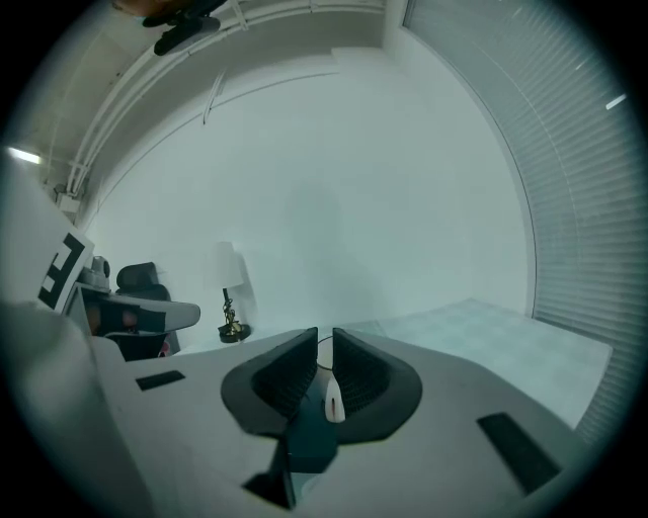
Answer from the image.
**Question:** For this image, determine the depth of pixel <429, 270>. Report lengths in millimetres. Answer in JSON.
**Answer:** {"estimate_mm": 553}

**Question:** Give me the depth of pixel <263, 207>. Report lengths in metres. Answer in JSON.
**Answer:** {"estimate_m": 0.604}

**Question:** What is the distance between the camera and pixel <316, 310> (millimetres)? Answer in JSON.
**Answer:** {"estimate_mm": 581}

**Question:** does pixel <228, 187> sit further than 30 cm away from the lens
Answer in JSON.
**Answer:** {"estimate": true}

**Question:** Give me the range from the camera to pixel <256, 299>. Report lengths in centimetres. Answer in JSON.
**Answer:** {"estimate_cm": 59.9}

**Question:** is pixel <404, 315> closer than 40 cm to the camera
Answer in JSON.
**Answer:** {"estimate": false}

